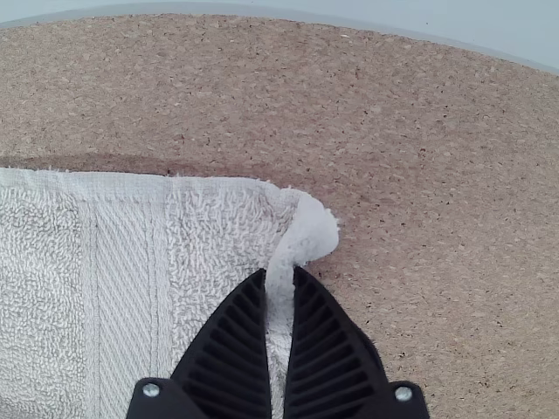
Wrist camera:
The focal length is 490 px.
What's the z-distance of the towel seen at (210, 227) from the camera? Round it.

0.12m.

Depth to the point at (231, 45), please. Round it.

0.12m.

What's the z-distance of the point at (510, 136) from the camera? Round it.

0.12m.

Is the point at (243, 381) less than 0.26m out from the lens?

Yes.

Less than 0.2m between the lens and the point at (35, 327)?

Yes.

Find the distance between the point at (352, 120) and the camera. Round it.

0.12m.

